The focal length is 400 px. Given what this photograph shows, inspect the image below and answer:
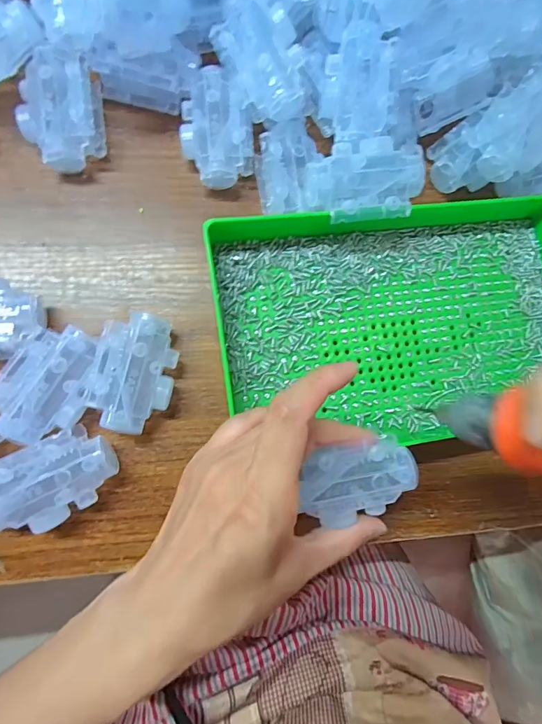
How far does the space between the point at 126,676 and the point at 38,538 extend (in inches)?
4.10

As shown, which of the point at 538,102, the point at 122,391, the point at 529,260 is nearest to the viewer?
the point at 122,391

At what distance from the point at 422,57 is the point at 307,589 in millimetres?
387

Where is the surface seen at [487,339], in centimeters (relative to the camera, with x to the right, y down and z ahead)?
(15.1, -1.6, 27.9)

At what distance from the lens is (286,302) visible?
0.264 meters

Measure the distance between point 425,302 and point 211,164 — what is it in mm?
168

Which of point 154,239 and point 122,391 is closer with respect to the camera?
point 122,391

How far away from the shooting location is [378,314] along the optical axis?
27.2 centimetres

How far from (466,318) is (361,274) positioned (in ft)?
0.265

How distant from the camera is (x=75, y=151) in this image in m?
0.252

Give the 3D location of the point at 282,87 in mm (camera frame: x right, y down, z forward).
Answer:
(7, -164, 243)

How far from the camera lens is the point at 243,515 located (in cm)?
16.6

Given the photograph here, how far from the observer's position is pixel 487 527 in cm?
27.2

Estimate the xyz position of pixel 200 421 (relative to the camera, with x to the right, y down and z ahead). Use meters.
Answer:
(-0.046, 0.039, 0.263)

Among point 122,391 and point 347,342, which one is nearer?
point 122,391

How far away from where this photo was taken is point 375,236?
0.277 metres

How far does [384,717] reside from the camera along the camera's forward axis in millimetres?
300

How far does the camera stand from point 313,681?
298 millimetres

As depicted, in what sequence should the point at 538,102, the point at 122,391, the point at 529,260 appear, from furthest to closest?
the point at 529,260 → the point at 538,102 → the point at 122,391

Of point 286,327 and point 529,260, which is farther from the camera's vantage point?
point 529,260

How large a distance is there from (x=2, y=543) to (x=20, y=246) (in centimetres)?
17.8

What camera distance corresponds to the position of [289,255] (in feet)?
0.877

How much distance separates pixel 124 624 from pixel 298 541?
3.32 inches
